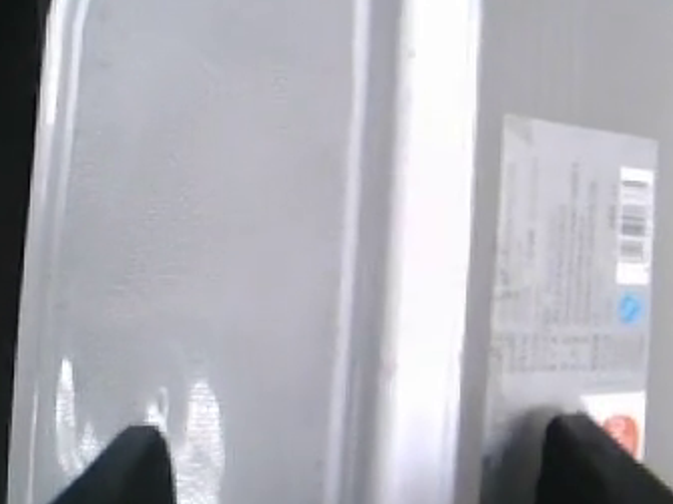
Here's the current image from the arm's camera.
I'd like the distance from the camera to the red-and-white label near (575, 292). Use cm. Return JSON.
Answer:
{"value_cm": 13.4}
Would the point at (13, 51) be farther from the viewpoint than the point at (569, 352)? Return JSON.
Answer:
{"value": true}
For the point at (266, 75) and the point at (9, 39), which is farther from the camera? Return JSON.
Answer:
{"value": "point at (9, 39)"}
